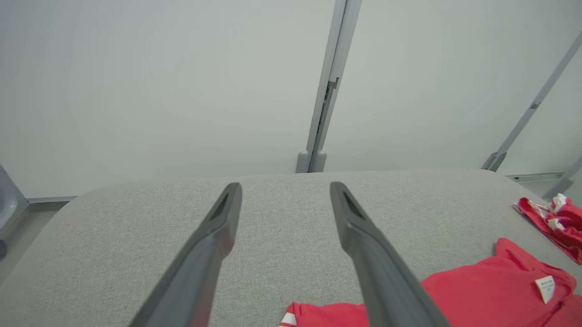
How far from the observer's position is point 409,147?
3.014ft

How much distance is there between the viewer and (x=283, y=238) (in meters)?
0.329

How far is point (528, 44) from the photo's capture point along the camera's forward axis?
2.443ft

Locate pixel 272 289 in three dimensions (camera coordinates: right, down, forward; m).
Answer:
(-0.023, 0.139, 0.266)

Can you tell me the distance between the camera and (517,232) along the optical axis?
15.94 inches

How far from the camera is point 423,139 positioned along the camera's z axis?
2.978ft

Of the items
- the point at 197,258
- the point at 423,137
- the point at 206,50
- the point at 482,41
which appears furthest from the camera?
the point at 423,137

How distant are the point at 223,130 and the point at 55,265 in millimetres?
503

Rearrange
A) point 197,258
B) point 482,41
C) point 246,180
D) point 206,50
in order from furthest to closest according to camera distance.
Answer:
point 482,41, point 206,50, point 246,180, point 197,258

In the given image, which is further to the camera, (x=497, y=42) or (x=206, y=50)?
(x=497, y=42)

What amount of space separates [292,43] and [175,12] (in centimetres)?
28.7

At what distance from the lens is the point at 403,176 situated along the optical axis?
534mm

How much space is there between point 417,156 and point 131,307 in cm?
104.8

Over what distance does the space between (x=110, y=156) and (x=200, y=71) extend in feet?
1.266

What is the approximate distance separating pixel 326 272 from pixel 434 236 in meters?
0.206

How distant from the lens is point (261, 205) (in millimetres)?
384

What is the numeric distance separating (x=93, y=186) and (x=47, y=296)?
0.595m

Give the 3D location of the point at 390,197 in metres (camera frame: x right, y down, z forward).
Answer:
(0.197, 0.047, 0.439)

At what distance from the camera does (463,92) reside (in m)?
0.811

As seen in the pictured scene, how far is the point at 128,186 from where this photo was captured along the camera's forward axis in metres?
0.402

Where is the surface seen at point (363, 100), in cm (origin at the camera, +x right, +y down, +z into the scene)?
(24.0, -24.6, 73.9)

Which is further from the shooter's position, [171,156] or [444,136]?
[444,136]

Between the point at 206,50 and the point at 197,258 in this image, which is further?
the point at 206,50
